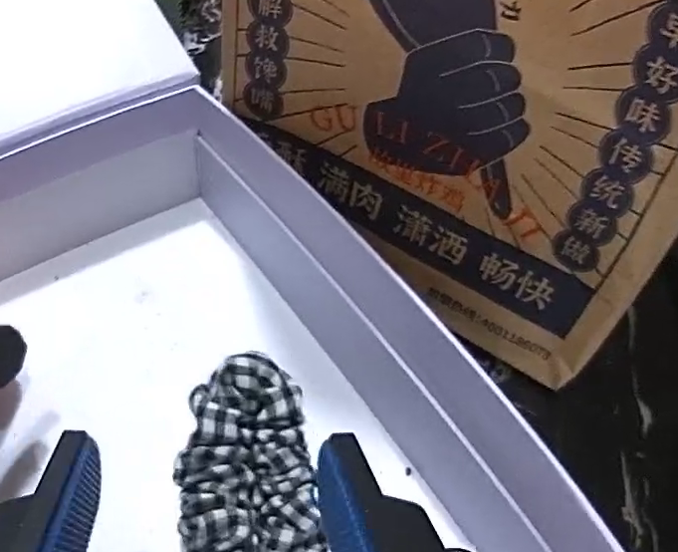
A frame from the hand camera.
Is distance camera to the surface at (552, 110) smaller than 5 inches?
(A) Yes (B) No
(B) No
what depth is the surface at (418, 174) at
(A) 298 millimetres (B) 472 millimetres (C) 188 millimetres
(C) 188 millimetres
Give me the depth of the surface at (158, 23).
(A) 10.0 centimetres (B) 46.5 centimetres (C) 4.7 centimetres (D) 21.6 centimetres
(D) 21.6 centimetres
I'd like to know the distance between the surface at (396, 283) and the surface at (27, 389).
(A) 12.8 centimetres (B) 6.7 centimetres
(A) 12.8 centimetres
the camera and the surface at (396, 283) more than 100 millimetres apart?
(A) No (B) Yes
(B) Yes
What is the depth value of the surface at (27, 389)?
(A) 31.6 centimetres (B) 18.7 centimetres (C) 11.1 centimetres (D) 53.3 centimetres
(B) 18.7 centimetres
